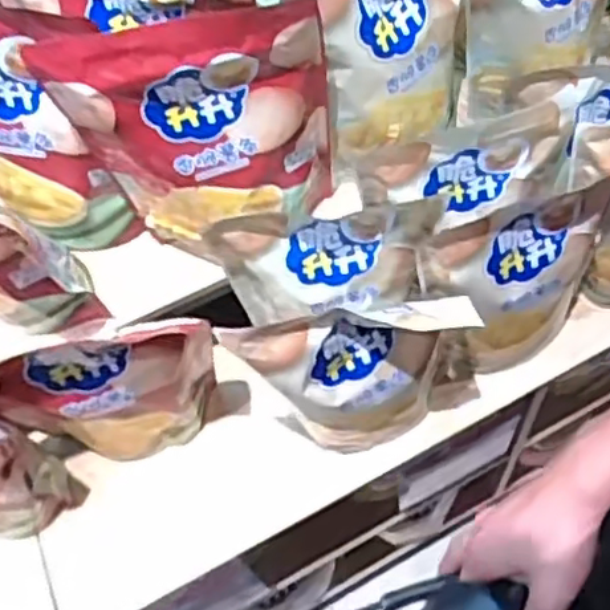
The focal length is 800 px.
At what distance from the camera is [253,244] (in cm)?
67.0

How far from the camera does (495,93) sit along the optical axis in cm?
75.0

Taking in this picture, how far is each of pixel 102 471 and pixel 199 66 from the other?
44.9 centimetres

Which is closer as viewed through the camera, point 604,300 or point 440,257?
point 440,257

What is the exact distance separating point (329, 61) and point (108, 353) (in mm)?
295

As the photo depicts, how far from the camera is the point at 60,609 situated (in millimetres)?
814

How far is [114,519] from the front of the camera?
2.792ft

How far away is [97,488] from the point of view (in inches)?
33.76

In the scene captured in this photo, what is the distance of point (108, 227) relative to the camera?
0.779 meters

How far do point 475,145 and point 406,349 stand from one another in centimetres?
18.5

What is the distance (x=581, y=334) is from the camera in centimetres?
85.3

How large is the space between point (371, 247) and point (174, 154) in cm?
18.5

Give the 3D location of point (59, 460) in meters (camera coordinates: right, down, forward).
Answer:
(-0.230, 0.142, 0.845)

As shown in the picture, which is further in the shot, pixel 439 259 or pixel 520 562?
pixel 439 259

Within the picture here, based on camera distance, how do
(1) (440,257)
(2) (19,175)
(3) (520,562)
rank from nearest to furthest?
1. (3) (520,562)
2. (1) (440,257)
3. (2) (19,175)

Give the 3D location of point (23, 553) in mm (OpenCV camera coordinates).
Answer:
(-255, 223, 838)

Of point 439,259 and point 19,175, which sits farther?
point 19,175

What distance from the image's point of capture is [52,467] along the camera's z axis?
0.810m

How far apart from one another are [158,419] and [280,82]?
33.9 centimetres

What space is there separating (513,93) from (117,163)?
0.345 m

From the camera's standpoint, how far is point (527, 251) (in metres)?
0.680

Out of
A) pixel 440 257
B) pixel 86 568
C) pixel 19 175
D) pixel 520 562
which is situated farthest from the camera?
pixel 86 568

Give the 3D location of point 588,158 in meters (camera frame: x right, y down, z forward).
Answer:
(0.244, -0.126, 0.657)
